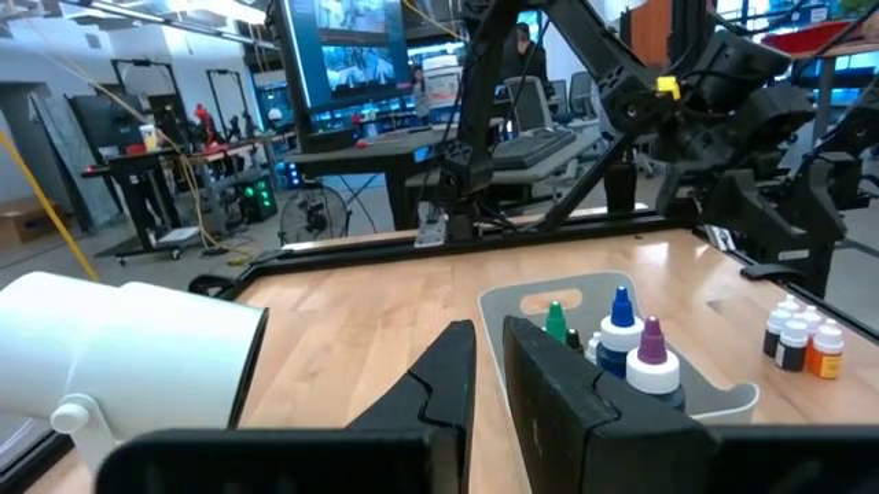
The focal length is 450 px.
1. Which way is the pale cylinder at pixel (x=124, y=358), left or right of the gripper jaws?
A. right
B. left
B
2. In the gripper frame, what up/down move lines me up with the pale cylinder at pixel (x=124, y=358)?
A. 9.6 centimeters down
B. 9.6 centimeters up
A
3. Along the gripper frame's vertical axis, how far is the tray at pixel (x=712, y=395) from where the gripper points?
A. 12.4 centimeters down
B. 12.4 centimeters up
A
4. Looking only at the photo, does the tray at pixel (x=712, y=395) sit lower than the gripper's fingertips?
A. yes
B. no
A
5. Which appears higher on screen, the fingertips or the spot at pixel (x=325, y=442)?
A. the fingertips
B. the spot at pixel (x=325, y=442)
A
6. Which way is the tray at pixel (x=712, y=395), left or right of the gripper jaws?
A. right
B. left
A
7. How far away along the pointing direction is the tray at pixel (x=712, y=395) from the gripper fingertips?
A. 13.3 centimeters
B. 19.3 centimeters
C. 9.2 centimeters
A
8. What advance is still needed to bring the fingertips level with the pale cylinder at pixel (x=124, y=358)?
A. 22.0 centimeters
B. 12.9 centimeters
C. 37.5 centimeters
B
